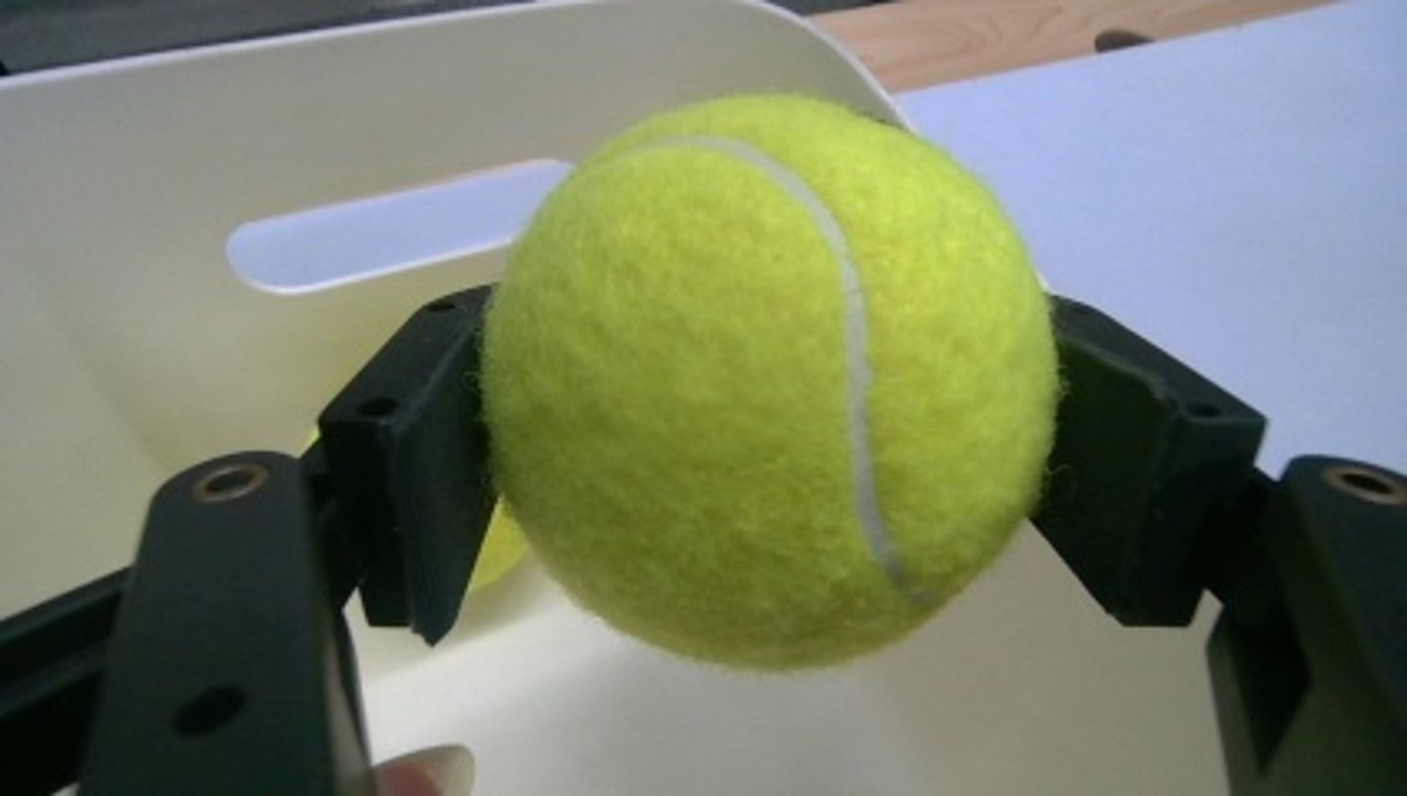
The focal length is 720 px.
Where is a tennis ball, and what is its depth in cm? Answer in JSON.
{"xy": [768, 346], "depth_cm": 7.2}
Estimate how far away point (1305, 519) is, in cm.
6.6
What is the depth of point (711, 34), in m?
0.15
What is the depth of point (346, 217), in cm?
28.6
